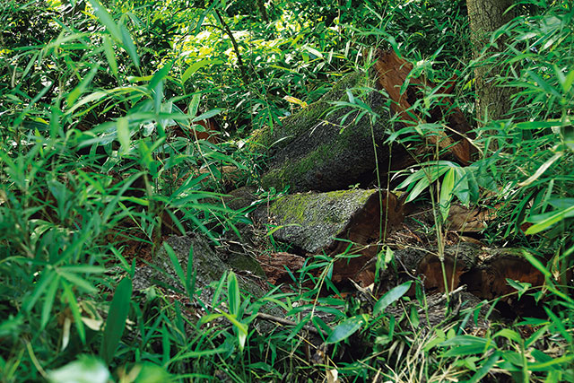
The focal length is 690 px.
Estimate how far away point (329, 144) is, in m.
3.718
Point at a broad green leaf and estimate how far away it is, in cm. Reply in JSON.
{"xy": [116, 319], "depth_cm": 194.9}
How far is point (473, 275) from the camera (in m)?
2.992
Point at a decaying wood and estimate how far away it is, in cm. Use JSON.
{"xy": [334, 225], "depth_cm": 324.2}
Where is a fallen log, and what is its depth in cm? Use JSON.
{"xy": [330, 143], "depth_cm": 371.8}
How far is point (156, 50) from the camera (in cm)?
480.6
